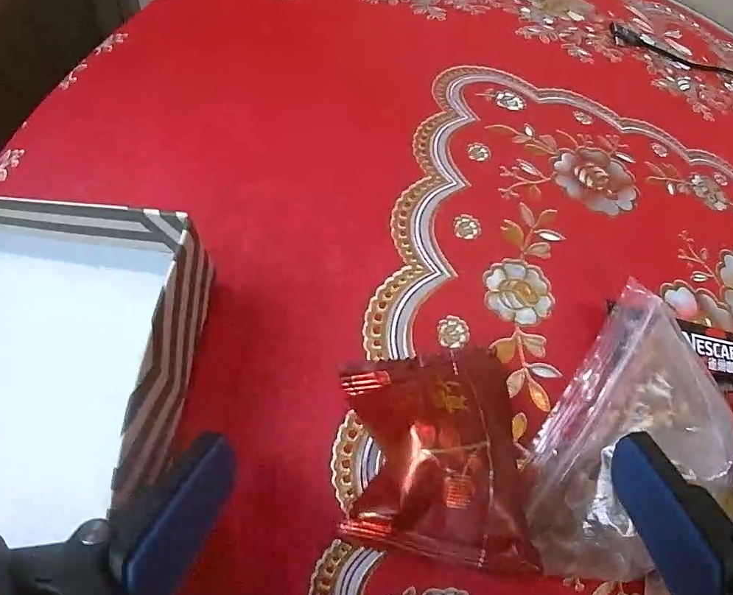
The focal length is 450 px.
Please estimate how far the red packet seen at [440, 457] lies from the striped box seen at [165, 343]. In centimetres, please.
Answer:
about 7.7 centimetres
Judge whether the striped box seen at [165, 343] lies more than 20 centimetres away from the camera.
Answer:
no
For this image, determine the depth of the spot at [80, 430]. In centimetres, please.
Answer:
about 12.4 centimetres
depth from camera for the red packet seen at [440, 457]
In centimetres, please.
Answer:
about 9.5 centimetres
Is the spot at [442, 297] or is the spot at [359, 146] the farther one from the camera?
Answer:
the spot at [359, 146]
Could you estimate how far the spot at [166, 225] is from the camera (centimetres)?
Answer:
about 12.6 centimetres
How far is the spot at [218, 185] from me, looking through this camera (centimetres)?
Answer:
about 17.5 centimetres
